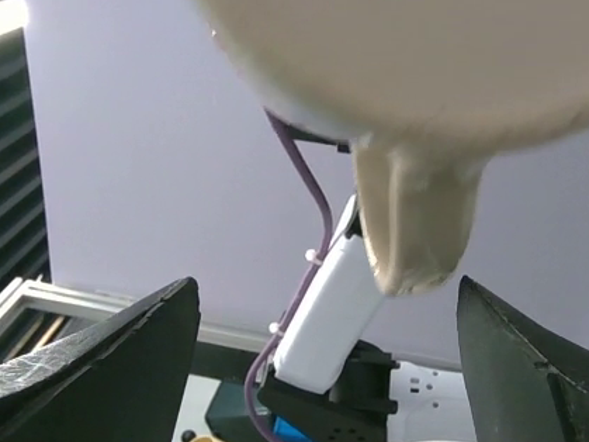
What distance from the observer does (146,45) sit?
69.1 cm

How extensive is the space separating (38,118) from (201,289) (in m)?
0.333

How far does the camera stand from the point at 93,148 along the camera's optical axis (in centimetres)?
78.5

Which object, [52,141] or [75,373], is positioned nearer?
[75,373]

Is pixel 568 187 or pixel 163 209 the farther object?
pixel 163 209

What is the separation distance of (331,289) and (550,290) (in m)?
0.491

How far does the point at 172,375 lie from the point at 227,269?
72.7 cm

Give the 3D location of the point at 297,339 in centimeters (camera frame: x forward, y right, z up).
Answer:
(45.6, 0.3, -9.8)

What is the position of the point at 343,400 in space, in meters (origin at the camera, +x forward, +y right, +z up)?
(0.490, 0.044, -0.160)

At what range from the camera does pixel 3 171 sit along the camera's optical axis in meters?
2.666

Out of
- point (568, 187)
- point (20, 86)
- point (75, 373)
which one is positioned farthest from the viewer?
point (20, 86)

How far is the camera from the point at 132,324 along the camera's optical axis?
0.110 m

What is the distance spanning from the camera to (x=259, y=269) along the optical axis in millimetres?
837

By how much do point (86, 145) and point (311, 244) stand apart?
339 millimetres

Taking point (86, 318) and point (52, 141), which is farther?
point (86, 318)

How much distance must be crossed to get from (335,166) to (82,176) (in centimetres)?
37.1

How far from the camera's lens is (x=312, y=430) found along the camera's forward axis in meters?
0.497

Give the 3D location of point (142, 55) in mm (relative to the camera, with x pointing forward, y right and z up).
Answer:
(699, -186, 204)

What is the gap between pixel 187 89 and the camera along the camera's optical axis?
709 mm

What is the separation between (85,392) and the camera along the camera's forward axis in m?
0.088

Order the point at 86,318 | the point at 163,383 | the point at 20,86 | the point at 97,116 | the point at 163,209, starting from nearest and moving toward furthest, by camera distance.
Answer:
1. the point at 163,383
2. the point at 97,116
3. the point at 163,209
4. the point at 86,318
5. the point at 20,86

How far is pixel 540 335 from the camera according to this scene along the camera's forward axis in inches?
3.81

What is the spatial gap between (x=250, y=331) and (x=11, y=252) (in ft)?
8.202
